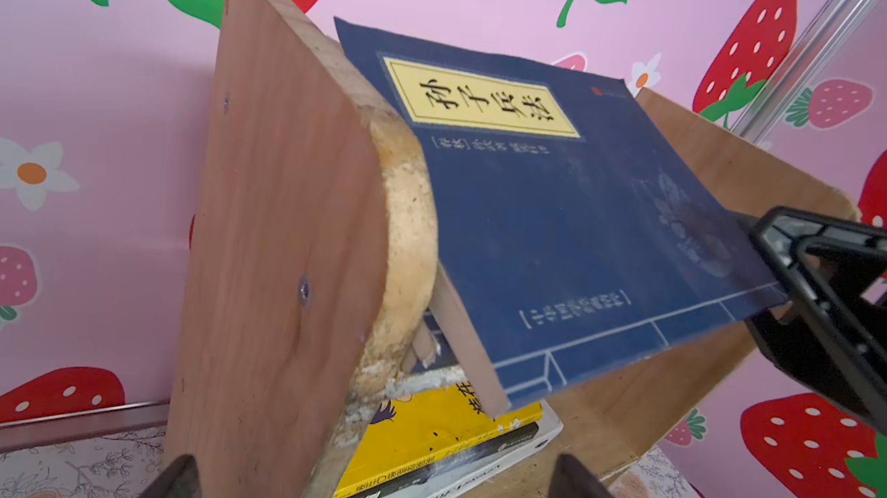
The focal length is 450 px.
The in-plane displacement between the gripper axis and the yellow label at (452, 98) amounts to 2.9 centimeters to the right and 5.2 centimeters up.
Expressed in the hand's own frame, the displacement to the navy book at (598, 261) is 7.4 centimeters to the right, 1.2 centimeters up and 6.3 centimeters forward.
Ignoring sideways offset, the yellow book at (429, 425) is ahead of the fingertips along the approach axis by 14.7 centimeters.
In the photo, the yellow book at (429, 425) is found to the right of the gripper.
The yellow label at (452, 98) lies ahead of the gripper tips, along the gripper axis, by 10.5 centimeters.
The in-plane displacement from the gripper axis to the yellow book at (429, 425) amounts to 3.7 centimeters to the right and 15.8 centimeters down.
